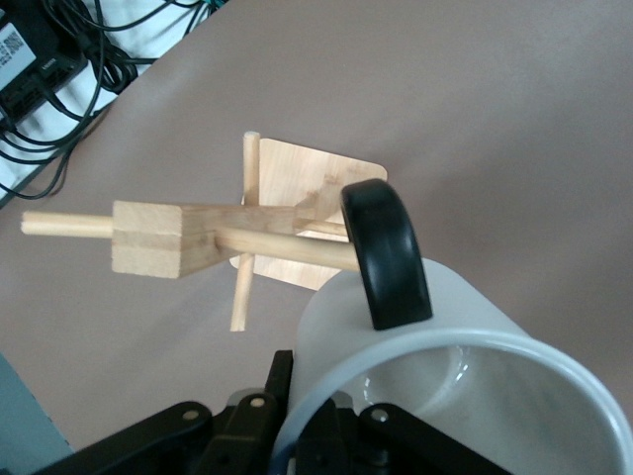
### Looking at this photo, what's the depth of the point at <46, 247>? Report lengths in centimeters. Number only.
51.6

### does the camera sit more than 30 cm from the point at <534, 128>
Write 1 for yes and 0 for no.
1

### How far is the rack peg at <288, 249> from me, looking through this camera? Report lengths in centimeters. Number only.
14.5

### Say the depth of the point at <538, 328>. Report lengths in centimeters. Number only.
44.3

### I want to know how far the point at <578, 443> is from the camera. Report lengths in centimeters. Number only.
12.4

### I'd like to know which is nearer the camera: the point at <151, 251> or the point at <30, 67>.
point at <151, 251>

